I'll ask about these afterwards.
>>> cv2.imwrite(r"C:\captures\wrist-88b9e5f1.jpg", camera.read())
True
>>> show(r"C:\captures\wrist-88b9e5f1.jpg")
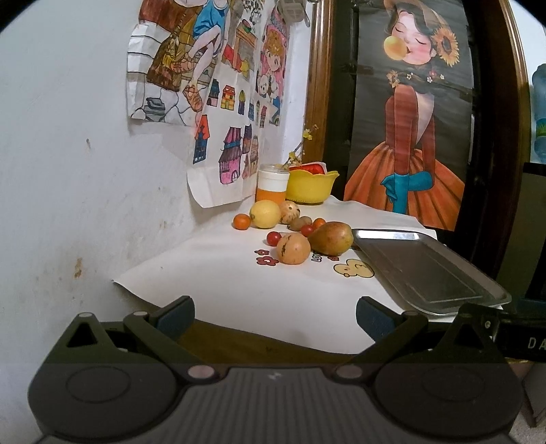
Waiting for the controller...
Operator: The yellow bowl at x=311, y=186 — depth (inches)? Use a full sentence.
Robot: Looking through the camera, the yellow bowl at x=311, y=186 is about 27.9 inches away.
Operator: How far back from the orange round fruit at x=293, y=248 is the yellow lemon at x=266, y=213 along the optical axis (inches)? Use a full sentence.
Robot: The additional distance from the camera to the yellow lemon at x=266, y=213, beyond the orange round fruit at x=293, y=248, is 5.3 inches.
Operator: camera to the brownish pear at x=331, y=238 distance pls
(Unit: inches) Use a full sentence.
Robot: From the lens, the brownish pear at x=331, y=238 is about 14.7 inches away.
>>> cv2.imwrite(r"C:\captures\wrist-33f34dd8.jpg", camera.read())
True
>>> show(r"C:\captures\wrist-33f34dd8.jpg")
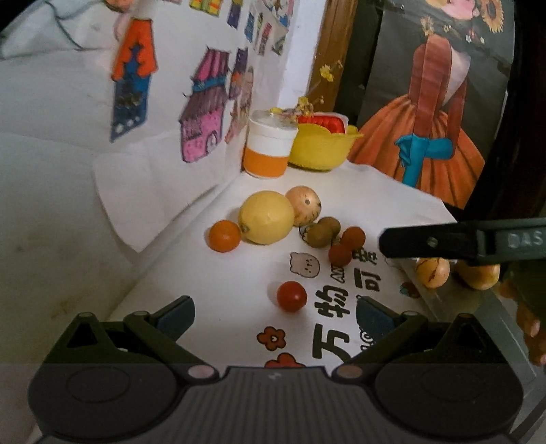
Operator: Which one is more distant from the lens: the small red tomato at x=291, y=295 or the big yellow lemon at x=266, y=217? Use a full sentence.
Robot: Between the small red tomato at x=291, y=295 and the big yellow lemon at x=266, y=217, the object deeper in the scene is the big yellow lemon.
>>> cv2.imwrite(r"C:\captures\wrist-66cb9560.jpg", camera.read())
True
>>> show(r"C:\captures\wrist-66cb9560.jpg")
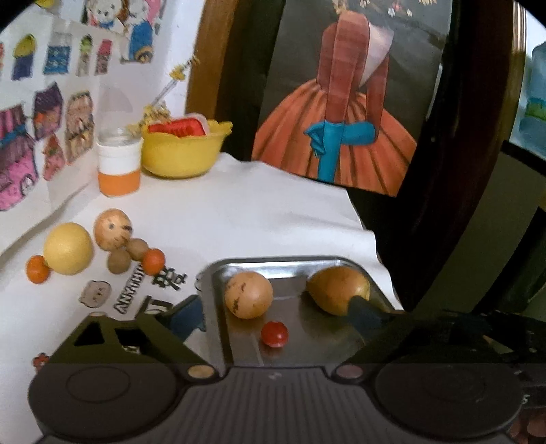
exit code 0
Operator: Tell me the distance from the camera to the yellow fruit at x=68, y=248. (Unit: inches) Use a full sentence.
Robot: The distance from the camera to the yellow fruit at x=68, y=248 is 8.0 inches.
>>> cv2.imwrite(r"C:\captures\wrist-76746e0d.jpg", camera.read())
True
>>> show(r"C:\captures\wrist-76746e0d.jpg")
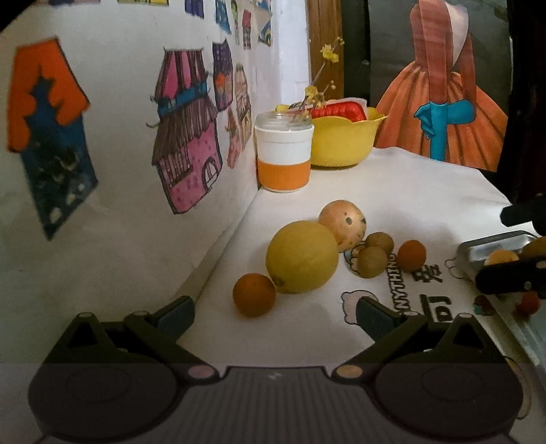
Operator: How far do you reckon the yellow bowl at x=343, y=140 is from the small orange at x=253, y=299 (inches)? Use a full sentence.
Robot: The 3D distance between the yellow bowl at x=343, y=140 and the small orange at x=253, y=299 comes to 12.2 inches.
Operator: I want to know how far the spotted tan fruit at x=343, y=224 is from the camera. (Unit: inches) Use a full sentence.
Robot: The range from the camera to the spotted tan fruit at x=343, y=224 is 9.1 inches.
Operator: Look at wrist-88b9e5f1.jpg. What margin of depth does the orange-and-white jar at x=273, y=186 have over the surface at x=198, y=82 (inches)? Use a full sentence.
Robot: The additional distance from the camera to the orange-and-white jar at x=273, y=186, beyond the surface at x=198, y=82, is 12.9 inches.
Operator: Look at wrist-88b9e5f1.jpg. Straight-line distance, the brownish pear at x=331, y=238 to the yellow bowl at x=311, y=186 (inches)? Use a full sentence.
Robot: The distance from the brownish pear at x=331, y=238 to the yellow bowl at x=311, y=186 is 14.4 inches.
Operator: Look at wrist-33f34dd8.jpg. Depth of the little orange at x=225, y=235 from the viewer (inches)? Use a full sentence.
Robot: The camera is separated from the little orange at x=225, y=235 by 9.5 inches.
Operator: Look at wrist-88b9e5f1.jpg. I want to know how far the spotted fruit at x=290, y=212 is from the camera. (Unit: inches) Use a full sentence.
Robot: The estimated depth of the spotted fruit at x=290, y=212 from the camera is 20.5 inches.
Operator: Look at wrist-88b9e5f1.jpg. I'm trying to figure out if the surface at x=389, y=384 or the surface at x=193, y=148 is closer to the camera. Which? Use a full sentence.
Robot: Depth-wise, of the surface at x=389, y=384 and the surface at x=193, y=148, the nearer is the surface at x=389, y=384.
